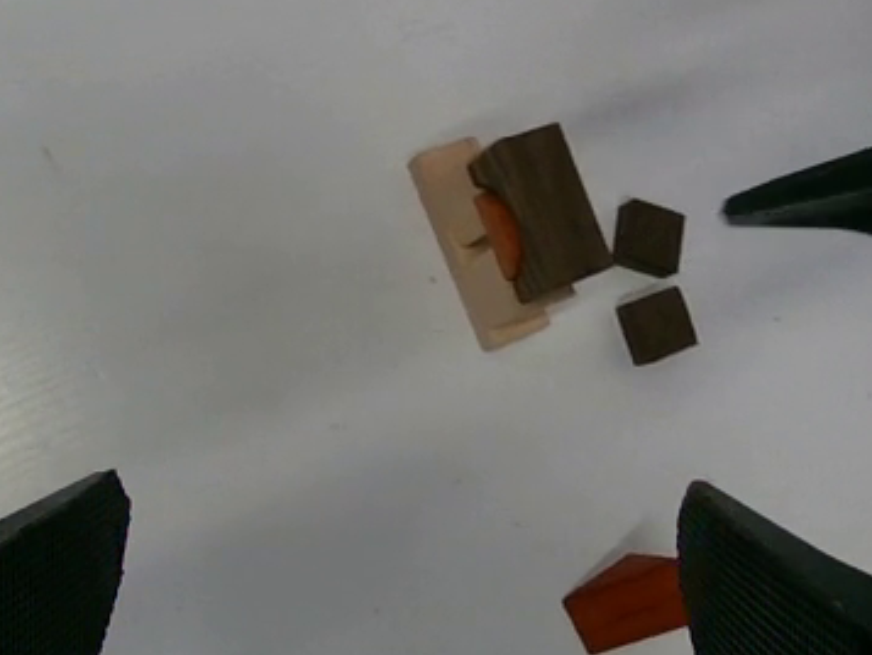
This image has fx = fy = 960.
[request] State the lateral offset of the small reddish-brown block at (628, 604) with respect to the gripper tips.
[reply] 8.9 centimetres to the right.
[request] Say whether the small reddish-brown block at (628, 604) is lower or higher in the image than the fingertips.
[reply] Lower.
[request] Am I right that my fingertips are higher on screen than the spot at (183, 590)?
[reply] Yes.
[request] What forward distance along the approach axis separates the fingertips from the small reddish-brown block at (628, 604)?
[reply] 10.7 centimetres.
